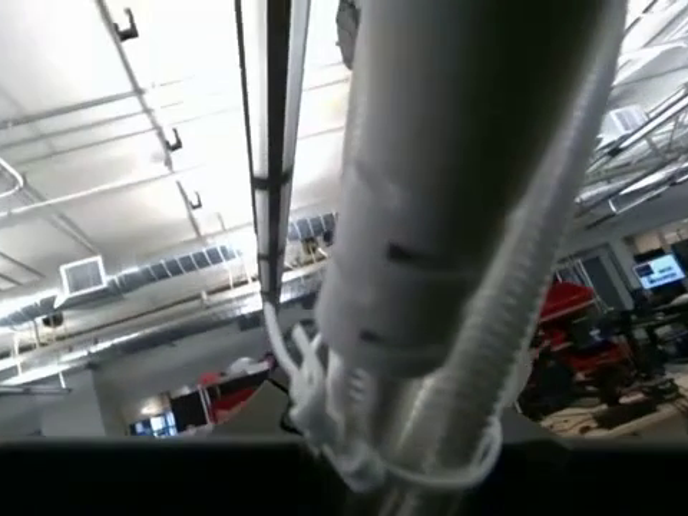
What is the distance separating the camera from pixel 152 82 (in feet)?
8.040

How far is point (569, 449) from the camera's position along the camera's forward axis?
3.7 centimetres

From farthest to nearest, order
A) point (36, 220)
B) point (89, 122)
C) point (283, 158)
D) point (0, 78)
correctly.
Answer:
point (36, 220) > point (89, 122) > point (0, 78) > point (283, 158)

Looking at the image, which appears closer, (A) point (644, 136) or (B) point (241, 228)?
(B) point (241, 228)

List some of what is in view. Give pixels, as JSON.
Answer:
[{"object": "white cable", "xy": [533, 287]}]

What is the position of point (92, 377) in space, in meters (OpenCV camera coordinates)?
(-2.457, 1.172, 4.296)

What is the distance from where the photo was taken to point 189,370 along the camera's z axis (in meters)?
4.460

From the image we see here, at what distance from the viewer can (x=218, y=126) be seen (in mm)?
2964

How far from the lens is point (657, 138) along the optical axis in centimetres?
492.8

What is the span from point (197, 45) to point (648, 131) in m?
4.379

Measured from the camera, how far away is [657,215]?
4.933 m

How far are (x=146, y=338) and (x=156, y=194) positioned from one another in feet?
5.921

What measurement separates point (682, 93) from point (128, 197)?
4.982m

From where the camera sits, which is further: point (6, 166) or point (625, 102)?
point (625, 102)

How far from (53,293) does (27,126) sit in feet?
6.336

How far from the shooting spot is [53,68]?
214.4 cm

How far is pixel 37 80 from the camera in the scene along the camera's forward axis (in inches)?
85.30

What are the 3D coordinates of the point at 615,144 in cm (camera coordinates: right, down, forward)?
(258.9, -109.2, 469.8)
